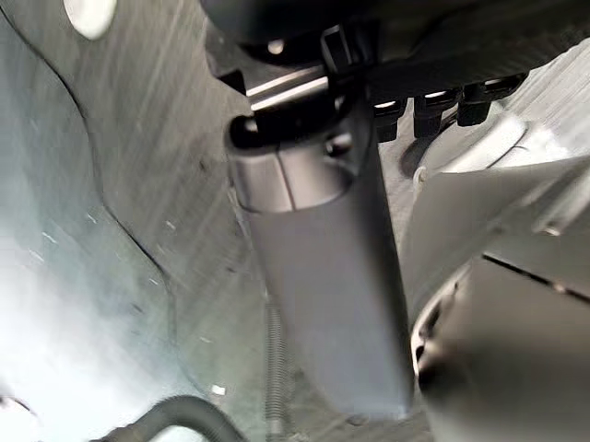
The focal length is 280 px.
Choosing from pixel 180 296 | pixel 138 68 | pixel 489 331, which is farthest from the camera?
pixel 180 296

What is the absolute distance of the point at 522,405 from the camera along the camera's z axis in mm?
80

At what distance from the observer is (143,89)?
2.241ft

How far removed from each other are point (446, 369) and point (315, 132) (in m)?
0.097

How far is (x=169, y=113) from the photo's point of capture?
0.686 metres

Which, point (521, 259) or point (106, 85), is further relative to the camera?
point (106, 85)

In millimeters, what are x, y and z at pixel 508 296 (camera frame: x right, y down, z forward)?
(81, 28, 108)

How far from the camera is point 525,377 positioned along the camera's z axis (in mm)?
79

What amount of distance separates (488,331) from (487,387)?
0.061 feet

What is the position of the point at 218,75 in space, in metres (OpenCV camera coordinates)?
(-0.014, -0.026, 0.048)

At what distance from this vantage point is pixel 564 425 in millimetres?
80

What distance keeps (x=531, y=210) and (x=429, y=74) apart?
15.0cm

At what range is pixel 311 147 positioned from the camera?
0.043 m

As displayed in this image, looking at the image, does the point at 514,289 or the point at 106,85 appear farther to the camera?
the point at 106,85

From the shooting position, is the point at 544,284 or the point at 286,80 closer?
the point at 286,80

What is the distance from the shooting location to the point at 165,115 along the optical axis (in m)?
0.691

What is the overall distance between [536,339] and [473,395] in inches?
1.06

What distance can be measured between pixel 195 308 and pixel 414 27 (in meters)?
1.025

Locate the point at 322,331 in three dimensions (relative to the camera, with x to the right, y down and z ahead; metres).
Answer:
(0.004, 0.022, 0.058)

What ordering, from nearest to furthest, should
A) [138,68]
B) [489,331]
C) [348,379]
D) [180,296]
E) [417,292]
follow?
1. [348,379]
2. [489,331]
3. [417,292]
4. [138,68]
5. [180,296]

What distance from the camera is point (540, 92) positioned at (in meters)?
0.489

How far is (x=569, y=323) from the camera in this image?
0.084 meters

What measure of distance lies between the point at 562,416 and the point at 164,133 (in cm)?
81.6
